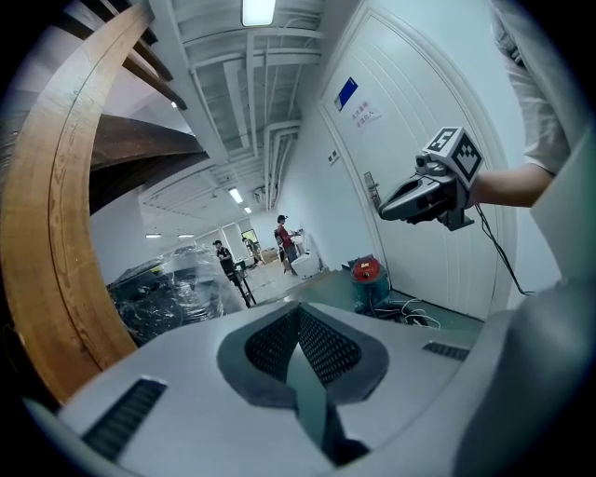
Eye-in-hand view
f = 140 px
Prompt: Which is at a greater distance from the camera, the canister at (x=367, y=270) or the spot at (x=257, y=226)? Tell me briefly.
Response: I'd go with the spot at (x=257, y=226).

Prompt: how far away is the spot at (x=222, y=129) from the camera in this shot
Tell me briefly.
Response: The depth is 1.54 m.

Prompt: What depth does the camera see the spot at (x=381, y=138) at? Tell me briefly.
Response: Estimated at 0.77 m.

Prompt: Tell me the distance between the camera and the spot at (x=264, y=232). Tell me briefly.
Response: Maybe 4.52 m.

